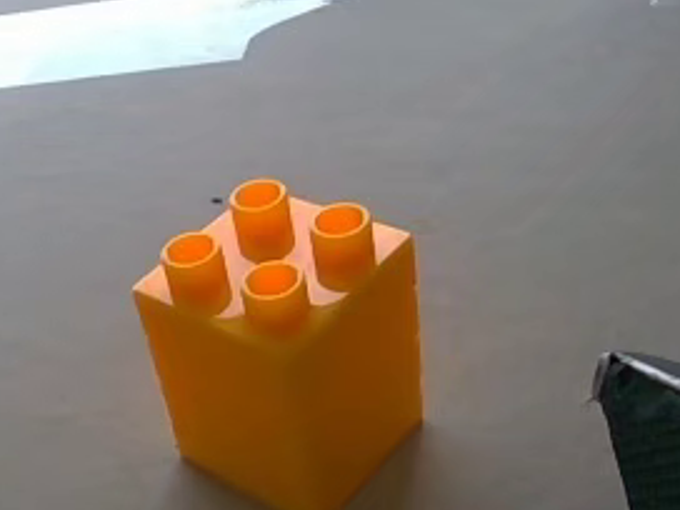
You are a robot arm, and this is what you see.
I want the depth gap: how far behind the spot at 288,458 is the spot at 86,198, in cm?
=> Roughly 10.1 cm farther from the camera.
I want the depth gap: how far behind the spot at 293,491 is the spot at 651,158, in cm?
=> Roughly 8.2 cm farther from the camera.
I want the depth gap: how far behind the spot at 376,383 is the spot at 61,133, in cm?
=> Roughly 12.9 cm farther from the camera.
